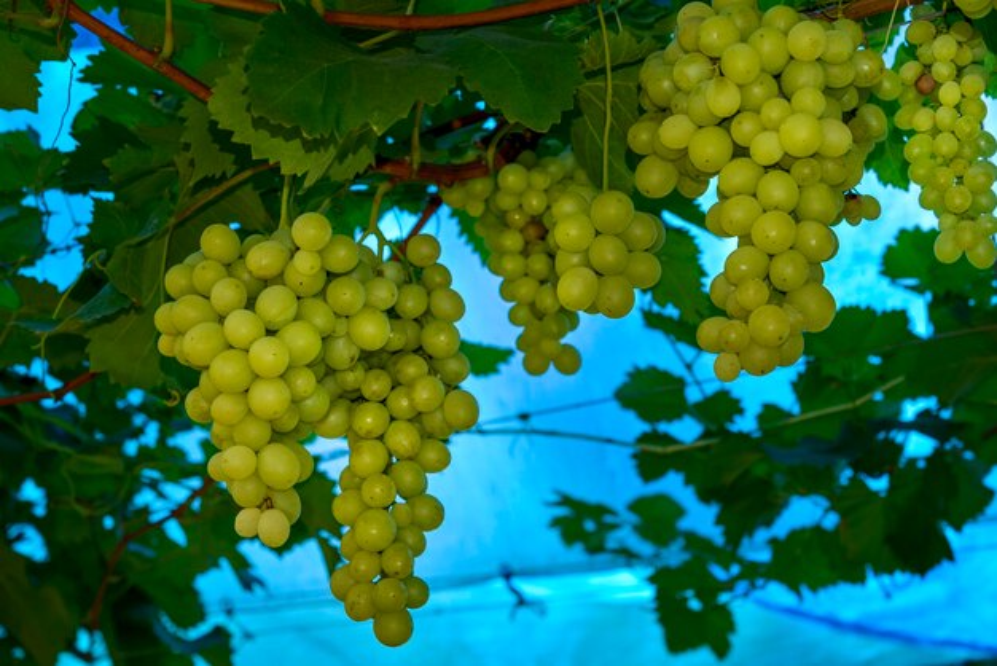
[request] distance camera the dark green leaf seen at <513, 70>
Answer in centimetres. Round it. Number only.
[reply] 86
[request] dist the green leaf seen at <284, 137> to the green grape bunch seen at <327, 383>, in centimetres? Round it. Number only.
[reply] 11
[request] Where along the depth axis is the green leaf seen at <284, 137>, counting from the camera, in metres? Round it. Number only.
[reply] 0.89
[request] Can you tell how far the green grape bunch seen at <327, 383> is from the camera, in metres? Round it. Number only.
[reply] 0.89
